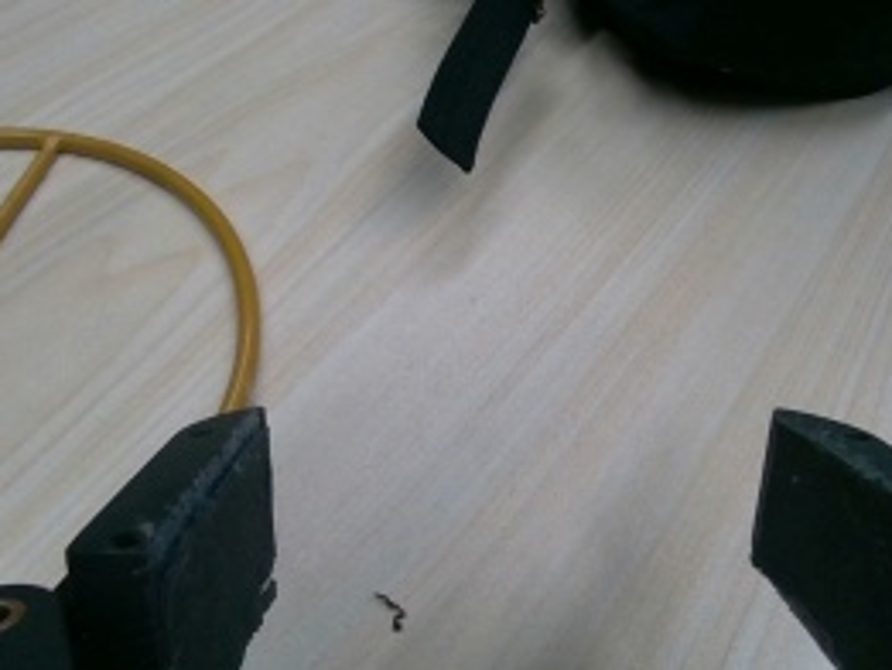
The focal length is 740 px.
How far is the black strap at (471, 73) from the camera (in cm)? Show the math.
Physical size: about 1.6 cm
Edge pixels: (441, 60), (497, 85)
Size in pixels = sqrt((497 - 441)^2 + (85 - 60)^2) = 61 px
Depth = focal length * physical size / size in pixels = 740 * 1.6 / 61 = 19.4 cm
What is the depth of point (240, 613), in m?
0.087
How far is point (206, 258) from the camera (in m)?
0.186
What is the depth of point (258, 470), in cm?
9.2
